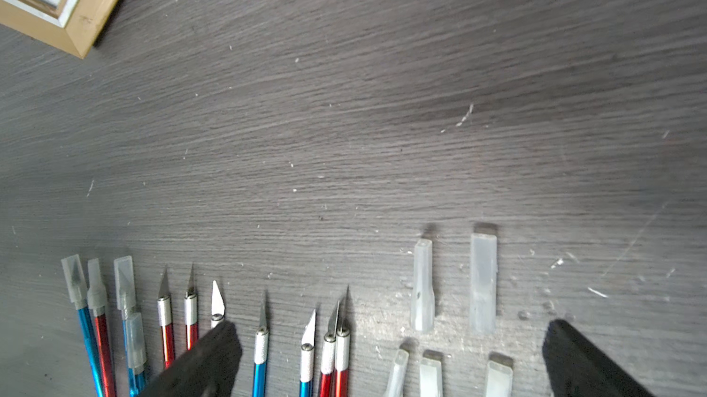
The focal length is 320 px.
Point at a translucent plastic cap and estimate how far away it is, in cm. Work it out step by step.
Location: (73, 275)
Opposite edges: (69, 256), (81, 307)
Span in pixels = sqrt((81 - 69)**2 + (307 - 256)**2) = 52 px
Real span ~ 4.7 cm
Distance = focal length * real span / span in pixels = 320 * 4.7 / 52 = 28.9 cm
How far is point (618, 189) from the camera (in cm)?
12.7
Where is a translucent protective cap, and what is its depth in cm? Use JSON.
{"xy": [424, 297], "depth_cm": 15.5}
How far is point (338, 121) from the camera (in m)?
0.178
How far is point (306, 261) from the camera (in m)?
0.198
